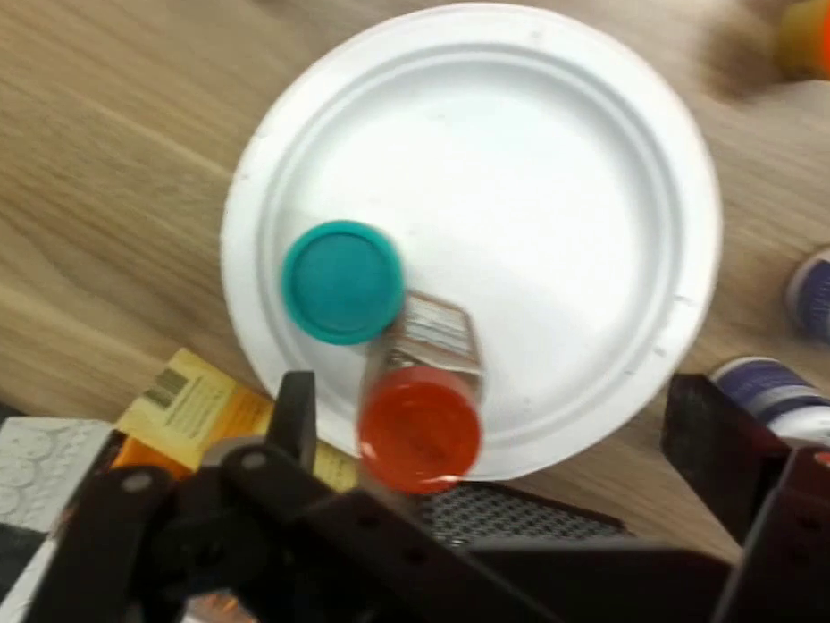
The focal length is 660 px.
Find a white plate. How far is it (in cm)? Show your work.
Position in the image: (537, 202)
Opposite edges: (232, 182), (713, 290)
Size in the image = sqrt((713 - 232)**2 + (290 - 182)**2) = 493 px
Physical size ~ 22.0 cm
Depth = focal length * physical size / size in the image = 660 * 22.0 / 493 = 29.5 cm
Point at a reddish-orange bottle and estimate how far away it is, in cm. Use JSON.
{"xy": [421, 426], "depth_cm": 21.4}
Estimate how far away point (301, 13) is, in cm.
28.5
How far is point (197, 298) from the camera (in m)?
0.33
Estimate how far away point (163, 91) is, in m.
0.30
